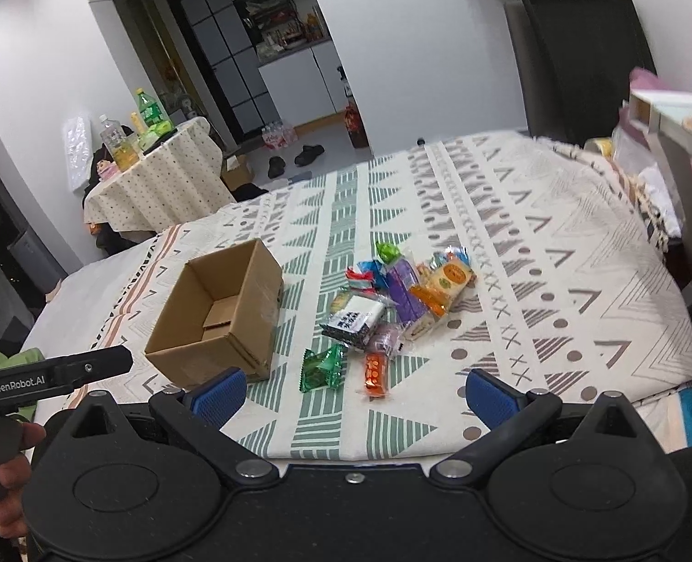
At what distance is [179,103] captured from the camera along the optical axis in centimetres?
270.8

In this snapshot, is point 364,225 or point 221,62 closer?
point 364,225

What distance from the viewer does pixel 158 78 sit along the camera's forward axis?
2.575m

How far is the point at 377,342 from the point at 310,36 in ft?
9.987

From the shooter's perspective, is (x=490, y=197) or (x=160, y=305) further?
(x=160, y=305)

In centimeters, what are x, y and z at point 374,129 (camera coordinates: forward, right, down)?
(162.9, 14.4, -77.8)

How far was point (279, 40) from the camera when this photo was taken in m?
2.384

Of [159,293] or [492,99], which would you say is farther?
[492,99]

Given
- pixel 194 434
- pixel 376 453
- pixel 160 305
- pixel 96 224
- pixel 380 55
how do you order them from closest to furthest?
pixel 194 434
pixel 376 453
pixel 160 305
pixel 380 55
pixel 96 224

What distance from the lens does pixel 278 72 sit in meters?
2.408

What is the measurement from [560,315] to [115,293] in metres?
1.049

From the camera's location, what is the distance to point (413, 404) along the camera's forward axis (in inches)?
13.05

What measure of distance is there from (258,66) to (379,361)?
2.858m

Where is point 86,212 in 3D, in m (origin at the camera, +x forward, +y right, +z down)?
(1.033, -1.021, -0.272)

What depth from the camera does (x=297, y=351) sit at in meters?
0.444

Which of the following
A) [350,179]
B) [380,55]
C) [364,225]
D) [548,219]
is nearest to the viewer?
[548,219]

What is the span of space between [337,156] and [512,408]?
219.7 cm

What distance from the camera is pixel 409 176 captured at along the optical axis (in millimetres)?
690

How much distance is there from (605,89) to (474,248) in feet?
1.858

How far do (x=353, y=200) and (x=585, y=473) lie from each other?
68.9 centimetres

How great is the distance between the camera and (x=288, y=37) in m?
2.367

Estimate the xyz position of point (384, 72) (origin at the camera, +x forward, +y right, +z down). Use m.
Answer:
(1.404, 0.177, -0.997)

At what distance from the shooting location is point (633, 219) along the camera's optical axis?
13.55 inches
